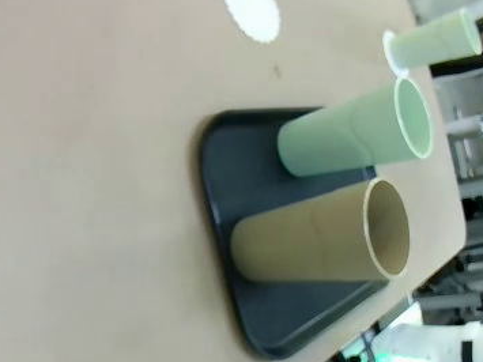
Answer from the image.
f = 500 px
Would you say the tan cup located at (x=347, y=234) or the tray located at (x=245, y=177) is farther from the camera?

The tray.

To pick up the tan cup located at (x=347, y=234), how wide is it across? [cm] A rough figure will do.

7 centimetres.

What's the physical length of the tan cup located at (x=347, y=234)? [cm] A rough figure will do.

17 centimetres.

